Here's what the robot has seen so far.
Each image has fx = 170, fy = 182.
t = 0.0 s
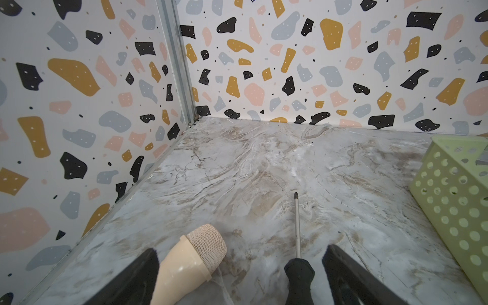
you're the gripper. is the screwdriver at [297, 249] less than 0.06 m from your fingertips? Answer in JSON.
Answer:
{"answer": false}
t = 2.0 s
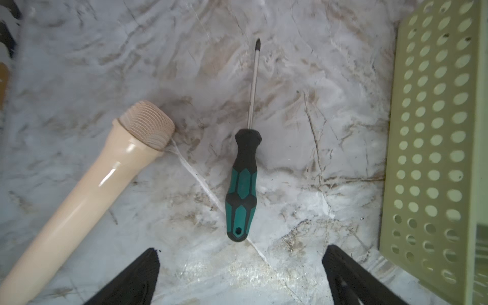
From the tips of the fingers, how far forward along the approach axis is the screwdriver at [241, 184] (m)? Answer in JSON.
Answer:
{"answer_m": 0.075}
